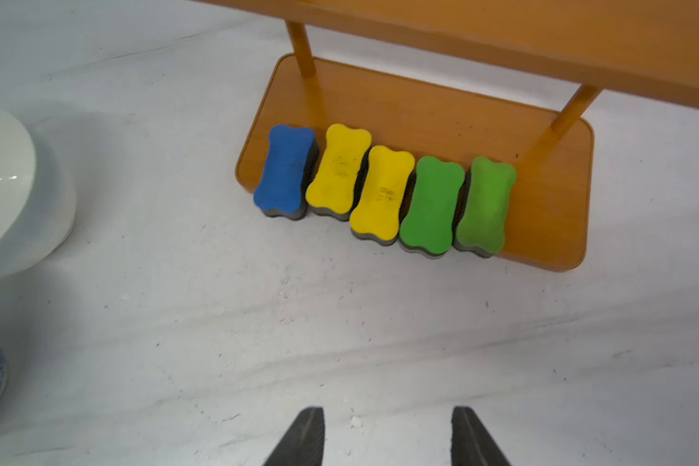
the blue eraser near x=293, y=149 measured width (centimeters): 4
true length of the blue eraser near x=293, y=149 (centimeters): 7
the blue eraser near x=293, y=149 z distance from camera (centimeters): 25
